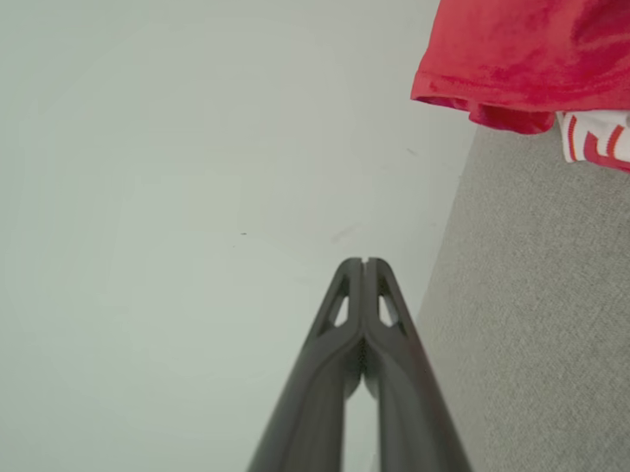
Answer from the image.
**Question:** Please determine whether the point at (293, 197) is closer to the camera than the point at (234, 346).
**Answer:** yes

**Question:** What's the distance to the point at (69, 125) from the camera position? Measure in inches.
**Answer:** 18.6

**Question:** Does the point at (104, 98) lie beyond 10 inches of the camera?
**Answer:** yes

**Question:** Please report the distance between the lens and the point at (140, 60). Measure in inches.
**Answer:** 17.5

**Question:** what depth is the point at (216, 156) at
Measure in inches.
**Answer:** 18.2

